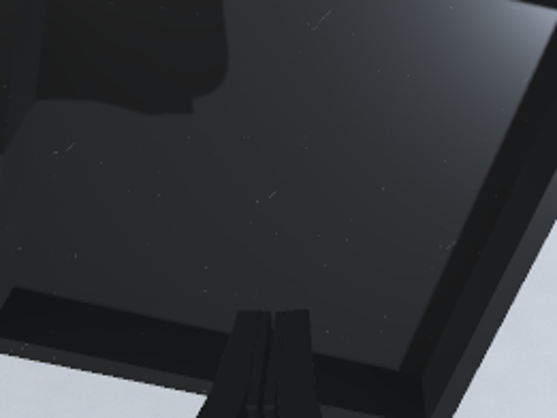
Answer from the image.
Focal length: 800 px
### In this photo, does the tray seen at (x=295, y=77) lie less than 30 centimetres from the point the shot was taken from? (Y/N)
Y

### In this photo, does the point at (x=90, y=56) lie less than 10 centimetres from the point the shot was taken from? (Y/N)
N

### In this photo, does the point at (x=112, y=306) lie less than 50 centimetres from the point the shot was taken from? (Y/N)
Y

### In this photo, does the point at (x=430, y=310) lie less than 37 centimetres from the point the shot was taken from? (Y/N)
Y

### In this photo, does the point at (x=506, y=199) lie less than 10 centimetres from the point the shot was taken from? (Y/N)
N

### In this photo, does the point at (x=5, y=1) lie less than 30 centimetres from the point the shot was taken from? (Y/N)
Y

